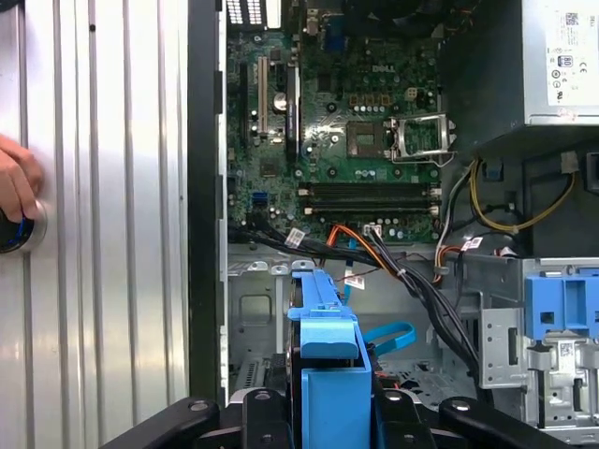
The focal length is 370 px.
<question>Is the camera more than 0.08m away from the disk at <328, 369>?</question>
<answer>Yes</answer>
